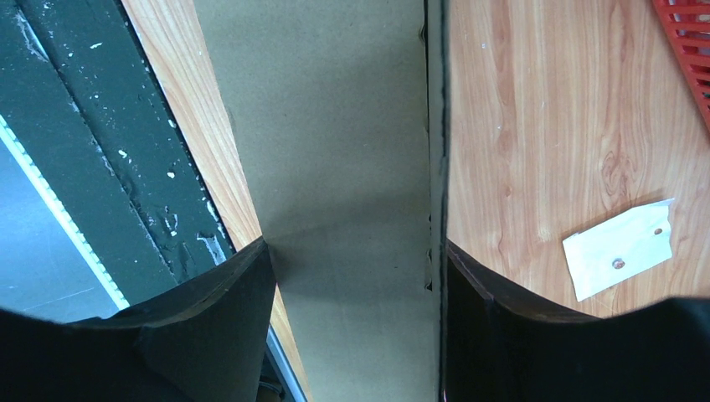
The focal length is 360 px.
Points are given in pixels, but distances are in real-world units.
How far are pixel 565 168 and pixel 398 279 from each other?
278 millimetres

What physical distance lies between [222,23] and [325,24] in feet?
0.092

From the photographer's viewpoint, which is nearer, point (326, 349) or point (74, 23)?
point (326, 349)

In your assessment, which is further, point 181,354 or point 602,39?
point 602,39

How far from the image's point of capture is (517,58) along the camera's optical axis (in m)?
0.287

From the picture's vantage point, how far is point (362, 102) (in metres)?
0.102

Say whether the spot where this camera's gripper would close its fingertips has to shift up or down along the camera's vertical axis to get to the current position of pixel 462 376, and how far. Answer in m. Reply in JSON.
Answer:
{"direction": "down", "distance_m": 0.030}

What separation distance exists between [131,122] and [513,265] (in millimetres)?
377

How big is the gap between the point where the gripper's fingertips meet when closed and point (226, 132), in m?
0.187

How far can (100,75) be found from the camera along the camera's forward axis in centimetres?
26.6

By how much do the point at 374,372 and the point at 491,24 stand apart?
261 millimetres

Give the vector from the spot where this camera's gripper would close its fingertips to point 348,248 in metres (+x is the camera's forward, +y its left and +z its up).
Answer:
(-0.025, -0.005, 0.001)

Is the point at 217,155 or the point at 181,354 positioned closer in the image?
the point at 181,354

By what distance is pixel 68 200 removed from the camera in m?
0.300

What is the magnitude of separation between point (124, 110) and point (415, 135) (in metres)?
0.266

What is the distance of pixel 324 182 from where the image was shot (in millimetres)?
114

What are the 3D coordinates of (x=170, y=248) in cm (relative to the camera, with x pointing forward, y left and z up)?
(32.9, 16.6, -4.5)

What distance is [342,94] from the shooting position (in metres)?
0.101

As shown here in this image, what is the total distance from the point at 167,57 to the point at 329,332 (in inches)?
9.42

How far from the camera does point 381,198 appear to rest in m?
0.114

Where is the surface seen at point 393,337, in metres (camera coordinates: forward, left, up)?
(0.140, -0.017, -0.054)

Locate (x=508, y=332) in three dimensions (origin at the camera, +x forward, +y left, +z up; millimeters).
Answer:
(67, -29, -25)

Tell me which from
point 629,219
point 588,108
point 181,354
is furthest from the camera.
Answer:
point 629,219

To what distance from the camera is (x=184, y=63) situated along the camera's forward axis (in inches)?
10.61

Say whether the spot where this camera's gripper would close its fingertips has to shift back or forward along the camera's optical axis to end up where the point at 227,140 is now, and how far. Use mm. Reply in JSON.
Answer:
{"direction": "forward", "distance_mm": 146}

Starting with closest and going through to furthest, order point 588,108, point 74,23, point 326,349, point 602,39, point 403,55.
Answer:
point 403,55 < point 326,349 < point 74,23 < point 602,39 < point 588,108

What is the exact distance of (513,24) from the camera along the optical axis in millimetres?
276
